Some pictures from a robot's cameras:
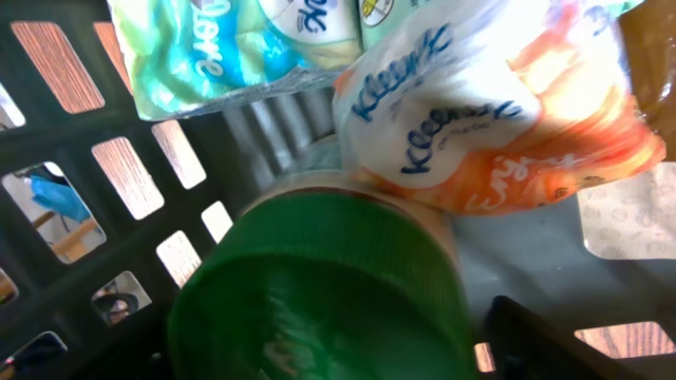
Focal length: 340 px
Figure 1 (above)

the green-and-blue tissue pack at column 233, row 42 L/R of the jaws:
Left.
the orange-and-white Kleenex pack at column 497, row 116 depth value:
6 cm.
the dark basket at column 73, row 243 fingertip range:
7 cm.
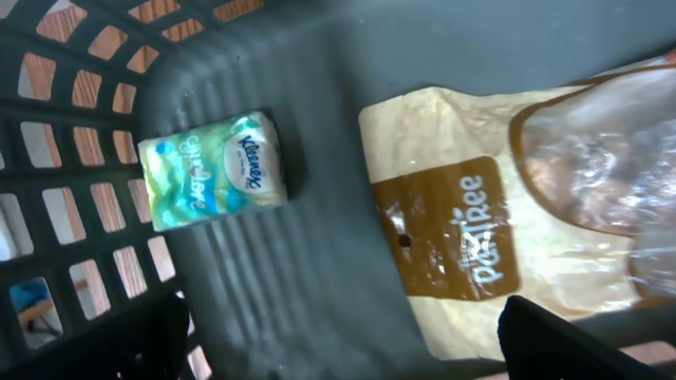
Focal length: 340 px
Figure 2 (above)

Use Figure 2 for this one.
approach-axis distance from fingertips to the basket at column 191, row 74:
15 cm.
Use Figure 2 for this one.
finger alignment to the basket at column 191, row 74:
Left: 9 cm; up: 4 cm.
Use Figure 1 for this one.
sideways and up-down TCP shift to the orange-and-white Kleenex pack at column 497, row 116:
Right: 3 cm; up: 6 cm.
